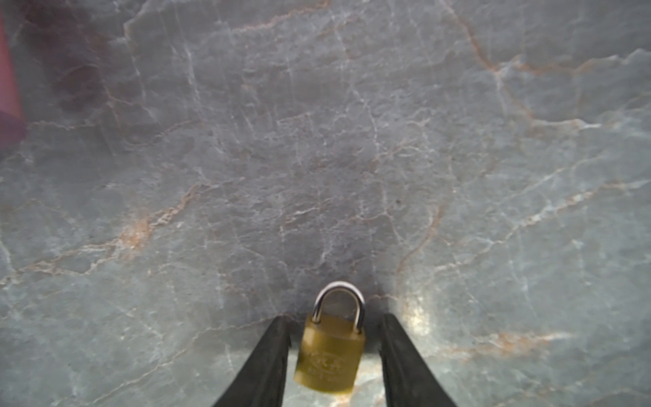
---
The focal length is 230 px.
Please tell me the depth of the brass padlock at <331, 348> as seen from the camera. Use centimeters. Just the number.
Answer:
8.8
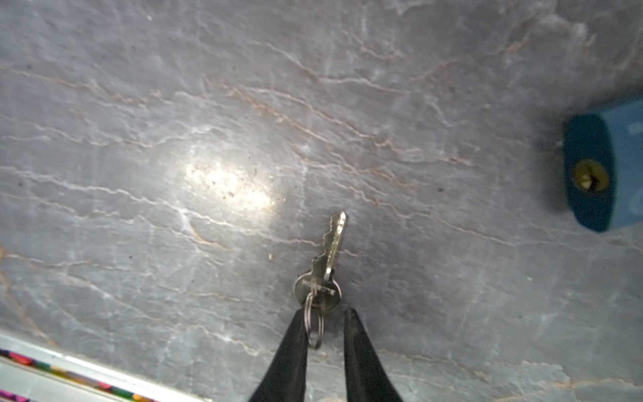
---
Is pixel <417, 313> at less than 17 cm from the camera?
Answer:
Yes
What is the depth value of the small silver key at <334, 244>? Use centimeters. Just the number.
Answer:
8.9
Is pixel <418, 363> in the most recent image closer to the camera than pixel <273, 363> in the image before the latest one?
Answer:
No
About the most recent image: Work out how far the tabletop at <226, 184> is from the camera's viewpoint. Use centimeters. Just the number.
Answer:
8.4
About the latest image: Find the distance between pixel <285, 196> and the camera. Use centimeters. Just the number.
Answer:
8.5
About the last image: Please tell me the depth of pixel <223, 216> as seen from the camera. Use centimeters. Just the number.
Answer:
8.8
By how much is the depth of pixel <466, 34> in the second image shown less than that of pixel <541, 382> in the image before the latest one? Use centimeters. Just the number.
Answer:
2.8
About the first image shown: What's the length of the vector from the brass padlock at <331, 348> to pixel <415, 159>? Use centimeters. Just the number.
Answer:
7.5
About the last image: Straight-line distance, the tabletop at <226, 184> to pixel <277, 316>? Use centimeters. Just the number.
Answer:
5.8
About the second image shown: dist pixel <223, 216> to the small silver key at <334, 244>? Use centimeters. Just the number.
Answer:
4.4
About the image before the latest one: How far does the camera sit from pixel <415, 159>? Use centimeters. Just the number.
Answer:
8.8
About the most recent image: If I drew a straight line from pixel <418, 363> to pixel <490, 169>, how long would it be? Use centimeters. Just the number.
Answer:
8.7
